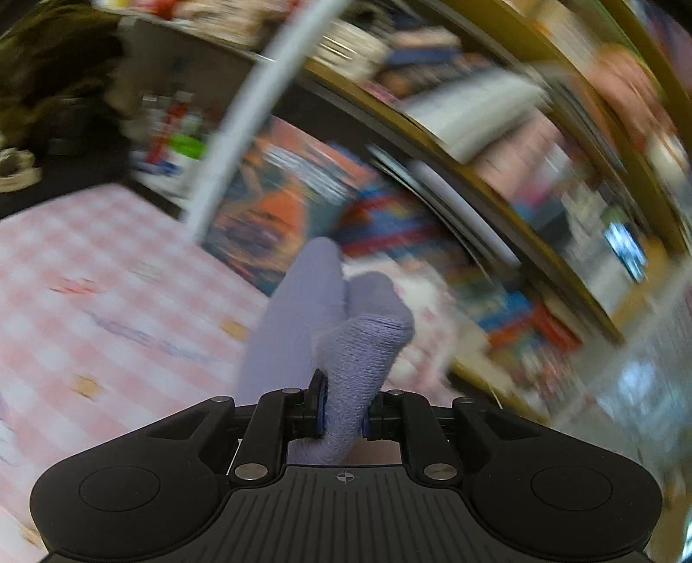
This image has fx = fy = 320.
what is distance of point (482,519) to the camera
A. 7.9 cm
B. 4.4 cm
B
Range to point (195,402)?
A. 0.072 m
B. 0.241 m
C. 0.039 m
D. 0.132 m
B
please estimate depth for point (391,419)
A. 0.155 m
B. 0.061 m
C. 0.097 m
C
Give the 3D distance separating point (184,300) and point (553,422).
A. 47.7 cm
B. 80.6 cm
B
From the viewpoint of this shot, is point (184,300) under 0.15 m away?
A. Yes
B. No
B
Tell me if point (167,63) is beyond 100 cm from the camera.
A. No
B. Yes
A
